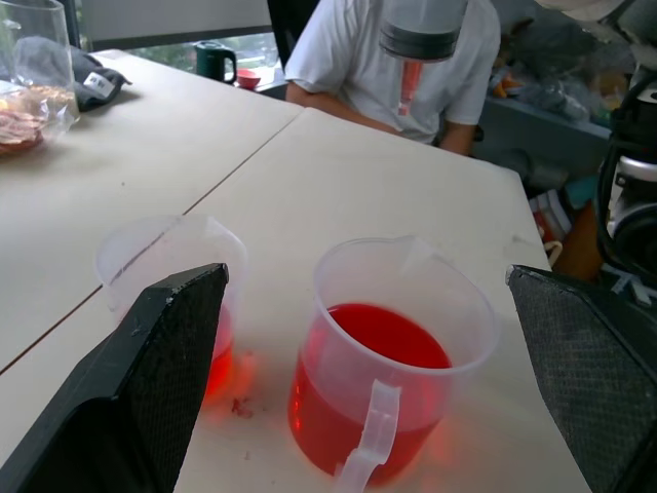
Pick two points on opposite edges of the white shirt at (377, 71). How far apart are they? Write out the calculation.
Real span ~ 49.7 cm
Edges: (285, 71), (490, 71)
Span in pixels = 490 - 285 = 205 px
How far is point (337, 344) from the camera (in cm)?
16.6
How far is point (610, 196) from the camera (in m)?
0.278
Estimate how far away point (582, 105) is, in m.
1.293
